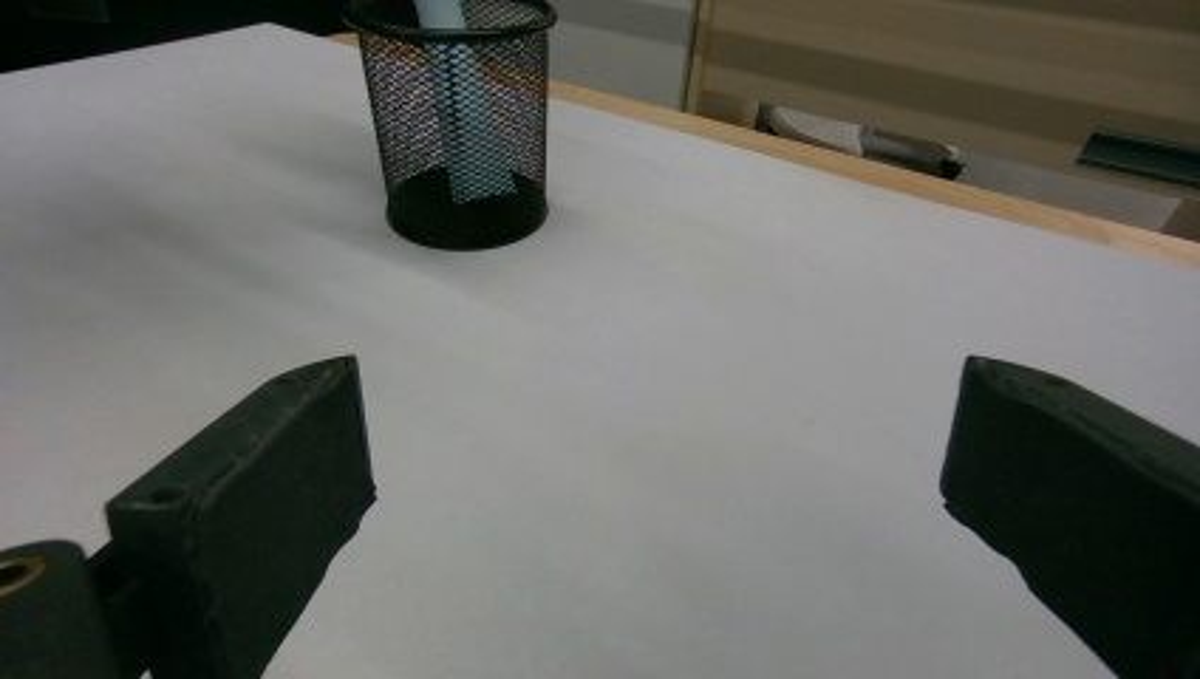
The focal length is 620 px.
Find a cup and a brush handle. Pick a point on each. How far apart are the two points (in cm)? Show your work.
Cup: pixel (462, 134), depth ≈ 26.3 cm
Brush handle: pixel (462, 86), depth ≈ 24.9 cm
Difference in the image plane ≈ 1.5 cm
Depth difference = 26.3 − 24.9 = 1.4 cm
Distance = √(difference in the image plane² + depth difference²) = √(1.5² + 1.4²) = 2.1 cm
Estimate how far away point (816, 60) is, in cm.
131.4
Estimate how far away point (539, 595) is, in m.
0.165
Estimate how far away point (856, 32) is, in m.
1.240
